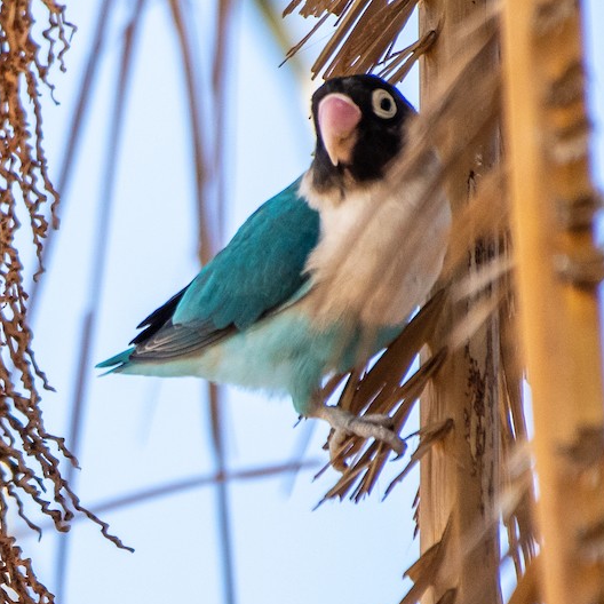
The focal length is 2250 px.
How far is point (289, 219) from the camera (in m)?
0.548
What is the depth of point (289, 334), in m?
0.544
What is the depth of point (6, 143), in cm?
52.3
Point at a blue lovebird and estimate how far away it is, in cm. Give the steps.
Pixel: (314, 267)
Opposite edges: (227, 382), (415, 113)
Apparent size = sqrt((415 - 227)^2 + (382 - 113)^2) = 328 px
Physical size ≈ 7.8 cm
Distance = focal length * physical size / apparent size = 2250 * 7.8 / 328 = 53.5 cm
